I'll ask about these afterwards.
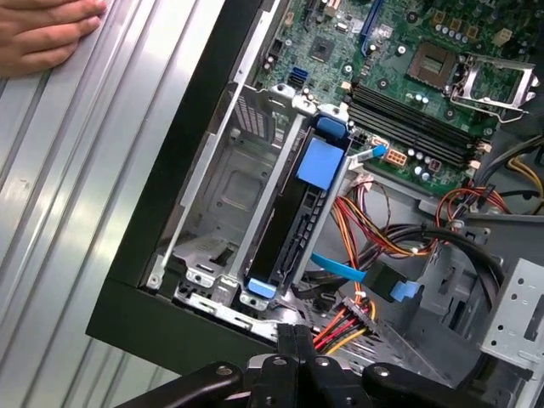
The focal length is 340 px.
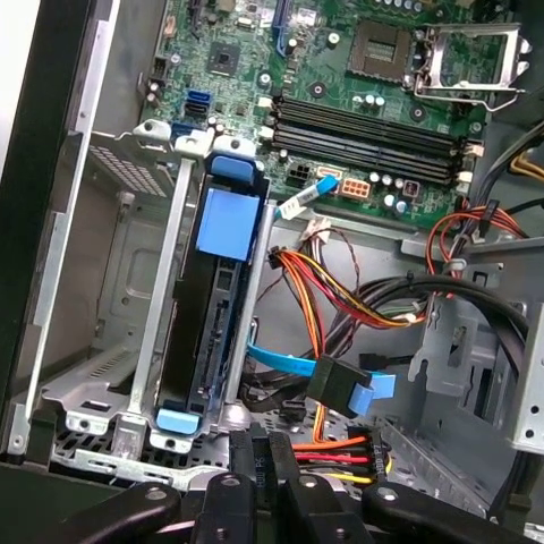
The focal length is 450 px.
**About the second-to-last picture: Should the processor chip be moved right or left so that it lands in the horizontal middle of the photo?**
Left

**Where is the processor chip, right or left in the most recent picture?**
Right

